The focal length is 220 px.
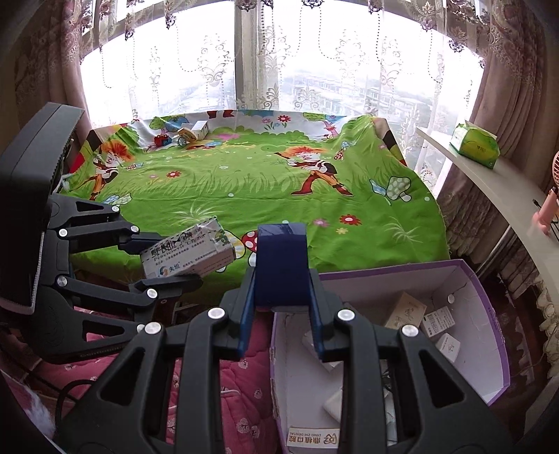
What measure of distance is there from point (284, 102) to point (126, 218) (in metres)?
0.64

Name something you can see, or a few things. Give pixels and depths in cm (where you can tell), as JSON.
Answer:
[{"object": "toy", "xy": [190, 134], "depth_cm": 60.5}, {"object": "purple cardboard box", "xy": [474, 314]}, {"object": "dark blue box", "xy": [282, 265], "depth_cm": 10.4}, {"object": "green cartoon cloth", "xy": [279, 182], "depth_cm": 43.2}]

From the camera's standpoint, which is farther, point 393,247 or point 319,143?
point 319,143

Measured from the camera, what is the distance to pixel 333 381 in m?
0.23

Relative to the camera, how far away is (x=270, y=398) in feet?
0.62

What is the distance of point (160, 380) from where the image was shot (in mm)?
46

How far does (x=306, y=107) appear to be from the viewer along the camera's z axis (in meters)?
0.71

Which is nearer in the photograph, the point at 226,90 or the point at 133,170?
the point at 133,170

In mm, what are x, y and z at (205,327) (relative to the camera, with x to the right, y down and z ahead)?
(-28, 40, 68)

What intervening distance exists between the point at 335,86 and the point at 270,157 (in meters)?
0.40

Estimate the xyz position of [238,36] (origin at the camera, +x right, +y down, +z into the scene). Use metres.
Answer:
(-0.153, -0.626, 0.540)

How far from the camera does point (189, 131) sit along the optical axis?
59.1 centimetres

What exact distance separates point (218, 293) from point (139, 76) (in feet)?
2.91

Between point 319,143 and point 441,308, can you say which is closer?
point 441,308

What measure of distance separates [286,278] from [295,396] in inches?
9.54

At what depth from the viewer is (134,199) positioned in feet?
1.23

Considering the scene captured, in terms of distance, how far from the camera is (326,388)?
0.737 feet

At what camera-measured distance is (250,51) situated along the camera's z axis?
0.58 meters
